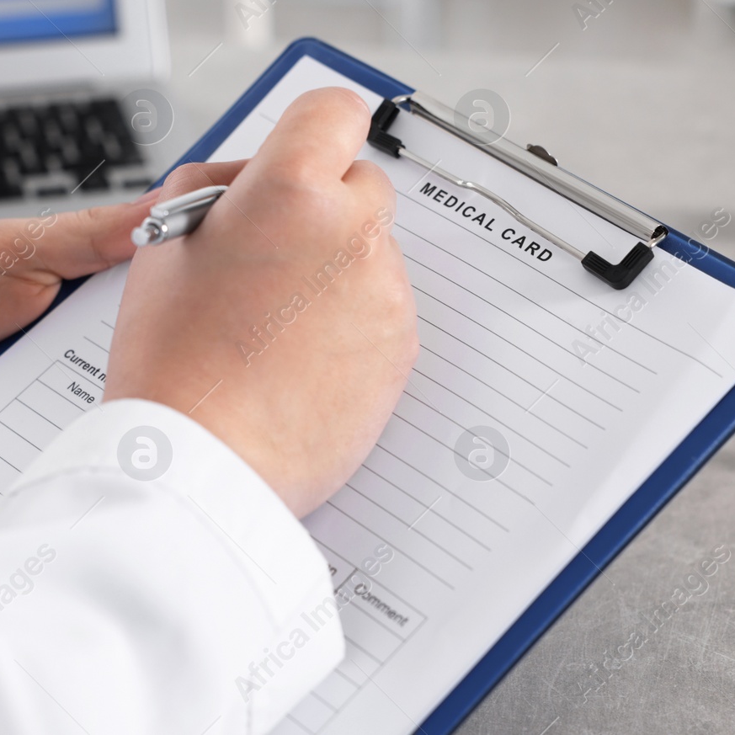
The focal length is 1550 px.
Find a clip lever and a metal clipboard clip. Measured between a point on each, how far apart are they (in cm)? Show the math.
Clip lever: pixel (583, 257), depth ≈ 57.7 cm
Metal clipboard clip: pixel (534, 171), depth ≈ 60.1 cm
Gap across the image ≈ 3.7 cm
Depth gap = 60.1 − 57.7 = 2.4 cm
Distance = √(gap across the image² + depth gap²) = √(3.7² + 2.4²) = 4.4 cm
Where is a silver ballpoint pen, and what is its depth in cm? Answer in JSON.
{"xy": [177, 215], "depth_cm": 54.4}
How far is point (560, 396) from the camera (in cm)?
55.3
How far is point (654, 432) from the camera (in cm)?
53.7
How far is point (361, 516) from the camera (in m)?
0.55
